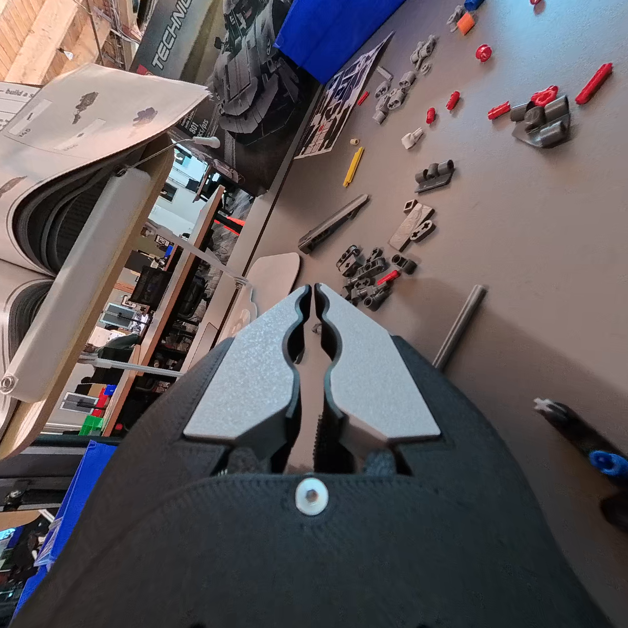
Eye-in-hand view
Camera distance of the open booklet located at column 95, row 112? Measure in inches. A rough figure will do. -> The depth of the open booklet located at column 95, row 112 is 11 inches.
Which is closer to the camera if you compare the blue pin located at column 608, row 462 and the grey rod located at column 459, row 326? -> Comparing how far the blue pin located at column 608, row 462 and the grey rod located at column 459, row 326 are from the camera, the nearer is the blue pin.
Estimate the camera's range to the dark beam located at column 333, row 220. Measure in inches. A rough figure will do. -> The dark beam located at column 333, row 220 sits 10 inches from the camera.
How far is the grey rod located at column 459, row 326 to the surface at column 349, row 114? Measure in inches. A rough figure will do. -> Taking depth into account, the grey rod located at column 459, row 326 and the surface at column 349, row 114 are 13 inches apart.
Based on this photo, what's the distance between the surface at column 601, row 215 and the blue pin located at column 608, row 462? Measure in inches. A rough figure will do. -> The real-world distance between the surface at column 601, row 215 and the blue pin located at column 608, row 462 is approximately 4 inches.
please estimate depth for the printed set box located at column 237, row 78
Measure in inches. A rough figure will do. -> The z-distance from the camera to the printed set box located at column 237, row 78 is 18 inches.
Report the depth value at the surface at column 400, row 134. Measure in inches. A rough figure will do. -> Measured from the camera, the surface at column 400, row 134 is 9 inches away.
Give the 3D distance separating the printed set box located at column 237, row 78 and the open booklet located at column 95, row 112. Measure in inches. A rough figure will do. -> The actual distance between the printed set box located at column 237, row 78 and the open booklet located at column 95, row 112 is close to 12 inches.
